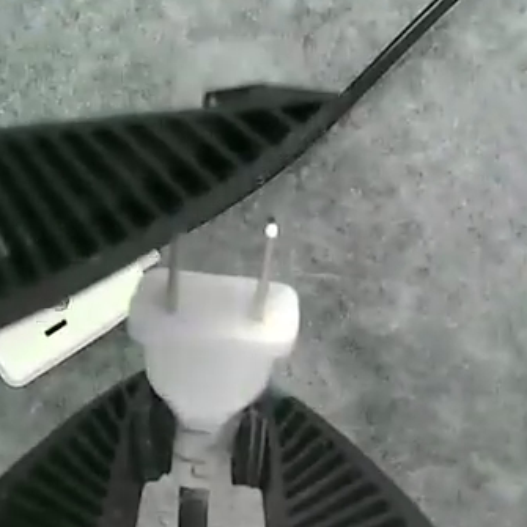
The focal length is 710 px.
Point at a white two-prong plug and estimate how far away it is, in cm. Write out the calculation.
Location: (211, 331)
Endpoints: (148, 376), (296, 334)
Size in the image = √((296 - 148)² + (376 - 334)²) = 154 px
Physical size ≈ 2.4 cm
Depth = focal length × physical size / size in the image = 710 × 2.4 / 154 = 11.1 cm
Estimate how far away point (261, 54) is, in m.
0.221
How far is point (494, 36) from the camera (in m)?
0.232
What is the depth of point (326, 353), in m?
0.232
